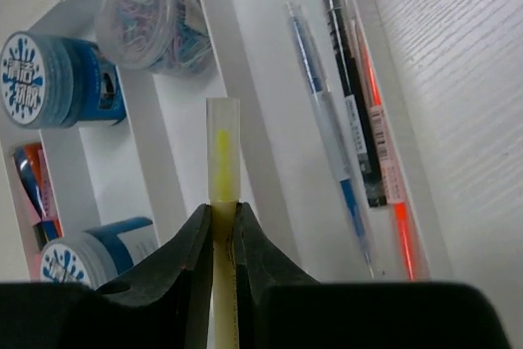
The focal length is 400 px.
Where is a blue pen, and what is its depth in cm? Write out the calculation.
Position in the image: (325, 115)
Opposite edges: (292, 4), (373, 276)
Apparent size = sqrt((373 - 292)^2 + (276 - 4)^2) = 284 px
Physical size: about 15.4 cm
Distance = focal length * physical size / apparent size = 400 * 15.4 / 284 = 21.7 cm
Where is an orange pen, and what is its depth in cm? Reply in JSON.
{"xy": [393, 186], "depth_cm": 19.5}
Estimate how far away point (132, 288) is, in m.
0.073
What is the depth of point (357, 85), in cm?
20.1
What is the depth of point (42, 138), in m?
0.316
